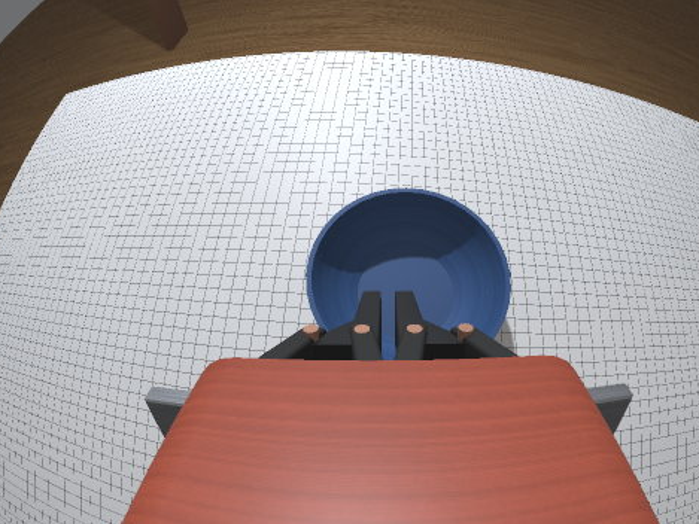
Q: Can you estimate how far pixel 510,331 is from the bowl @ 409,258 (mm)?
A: 78
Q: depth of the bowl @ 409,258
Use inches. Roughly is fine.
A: 9
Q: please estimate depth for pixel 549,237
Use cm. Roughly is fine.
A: 23
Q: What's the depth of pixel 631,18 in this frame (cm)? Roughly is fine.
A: 158
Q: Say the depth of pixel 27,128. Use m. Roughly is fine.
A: 1.36
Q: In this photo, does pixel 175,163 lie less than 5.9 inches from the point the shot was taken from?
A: no
